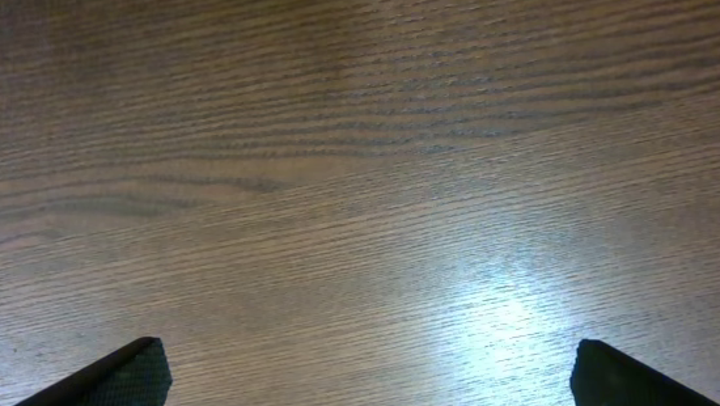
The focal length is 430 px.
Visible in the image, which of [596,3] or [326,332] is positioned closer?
[596,3]

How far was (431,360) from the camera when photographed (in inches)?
8.23

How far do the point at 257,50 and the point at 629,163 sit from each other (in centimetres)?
16.7

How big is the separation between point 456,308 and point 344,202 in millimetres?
75

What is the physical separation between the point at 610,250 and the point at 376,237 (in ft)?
0.365

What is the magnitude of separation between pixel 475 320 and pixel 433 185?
0.071 meters

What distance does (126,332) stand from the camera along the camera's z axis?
198 millimetres

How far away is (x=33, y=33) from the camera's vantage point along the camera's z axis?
163mm

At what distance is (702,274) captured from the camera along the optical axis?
203 mm

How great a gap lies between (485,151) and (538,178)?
0.028 metres

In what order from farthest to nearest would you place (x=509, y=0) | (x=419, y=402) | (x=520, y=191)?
(x=419, y=402), (x=520, y=191), (x=509, y=0)

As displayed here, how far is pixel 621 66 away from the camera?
6.92 inches

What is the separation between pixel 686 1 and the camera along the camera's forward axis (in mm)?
170

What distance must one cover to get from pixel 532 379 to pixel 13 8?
27.8cm

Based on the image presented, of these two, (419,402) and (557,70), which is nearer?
(557,70)

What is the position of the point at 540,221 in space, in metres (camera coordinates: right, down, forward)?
(0.082, 0.009, 0.192)

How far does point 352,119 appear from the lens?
176 mm

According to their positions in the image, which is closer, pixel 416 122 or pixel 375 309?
pixel 416 122

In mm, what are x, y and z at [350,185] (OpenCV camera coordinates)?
(-4, -8, 184)

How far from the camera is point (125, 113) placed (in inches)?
6.76

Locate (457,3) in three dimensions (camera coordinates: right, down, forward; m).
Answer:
(0.038, -0.079, 0.166)

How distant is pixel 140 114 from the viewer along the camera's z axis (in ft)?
0.565

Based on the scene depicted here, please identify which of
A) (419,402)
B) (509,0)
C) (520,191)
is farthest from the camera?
(419,402)
